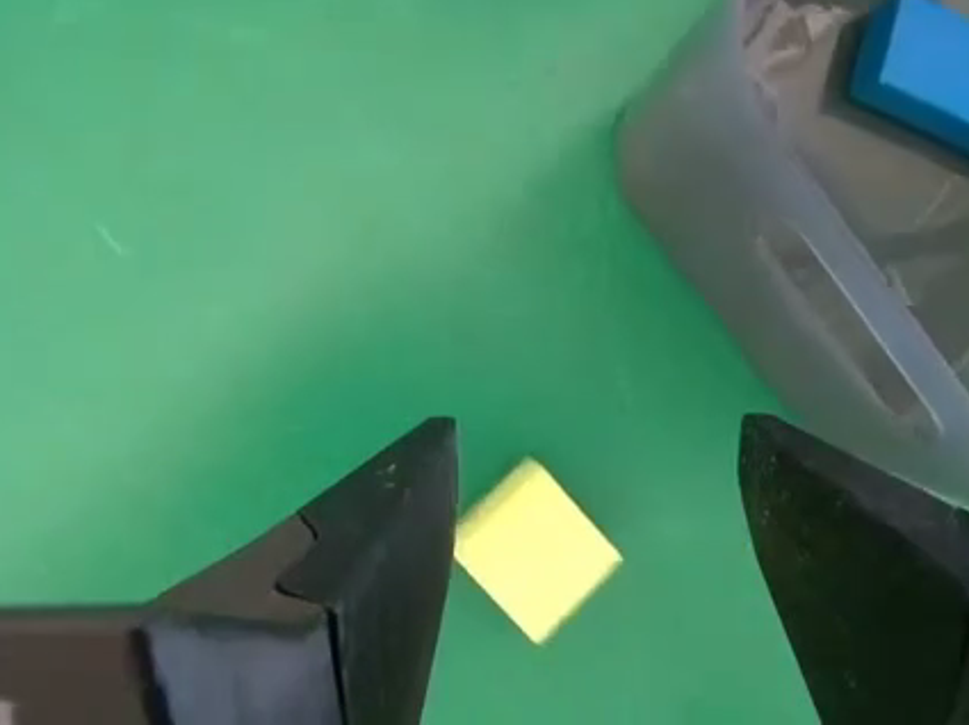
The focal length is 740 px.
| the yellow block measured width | 1.4 inches. |
